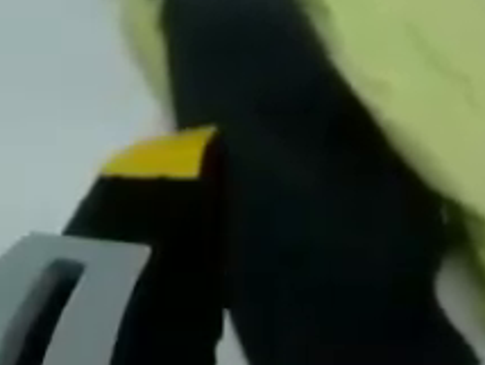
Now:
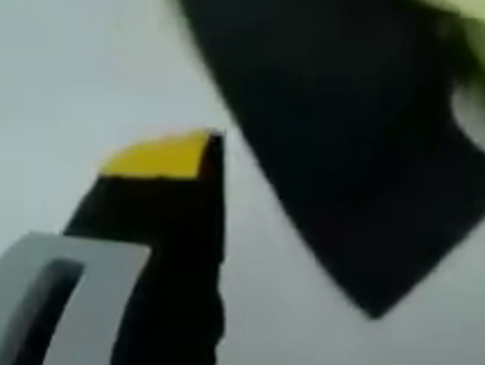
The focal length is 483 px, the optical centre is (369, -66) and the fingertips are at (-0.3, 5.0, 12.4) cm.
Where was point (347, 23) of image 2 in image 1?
[346, 190]
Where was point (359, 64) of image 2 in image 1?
[349, 235]
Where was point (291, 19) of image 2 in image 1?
[289, 177]
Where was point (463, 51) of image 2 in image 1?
[458, 230]
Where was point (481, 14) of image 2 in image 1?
[482, 194]
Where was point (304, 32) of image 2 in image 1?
[300, 193]
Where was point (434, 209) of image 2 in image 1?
out of view
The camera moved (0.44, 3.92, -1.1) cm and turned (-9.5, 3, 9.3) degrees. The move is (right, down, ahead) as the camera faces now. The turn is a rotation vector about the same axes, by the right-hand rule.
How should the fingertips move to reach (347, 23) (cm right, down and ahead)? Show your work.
Same point in image 1: (346, 190)
Lens distortion: too large to triangulate
Depth: about 21.2 cm
Right of the camera = (x - centre x) * depth / focal length = (347 - 369) * 21.2 / 483 = -1.0 cm
Down from the camera = (y - centre y) * depth / focal length = (23 - (-66)) * 21.2 / 483 = 3.9 cm
Offset = (right, down, depth) - fingertips = (-1.0, 3.9, 21.2) - (-0.3, 5.0, 12.4) = (-0.7, -1.1, 8.8) cm
Would the fingertips close on that exact spot? no
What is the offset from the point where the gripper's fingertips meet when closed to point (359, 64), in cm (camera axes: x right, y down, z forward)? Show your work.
Same point in image 1: (349, 235)
Lens distortion: too large to triangulate
Depth: about 20.0 cm
Right of the camera = (x - centre x) * depth / focal length = (359 - 369) * 20.0 / 483 = -0.4 cm
Down from the camera = (y - centre y) * depth / focal length = (64 - (-66)) * 20.0 / 483 = 5.4 cm
Offset = (right, down, depth) - fingertips = (-0.4, 5.4, 20.0) - (-0.3, 5.0, 12.4) = (-0.1, 0.4, 7.6) cm
Would the fingertips close on that exact spot? no
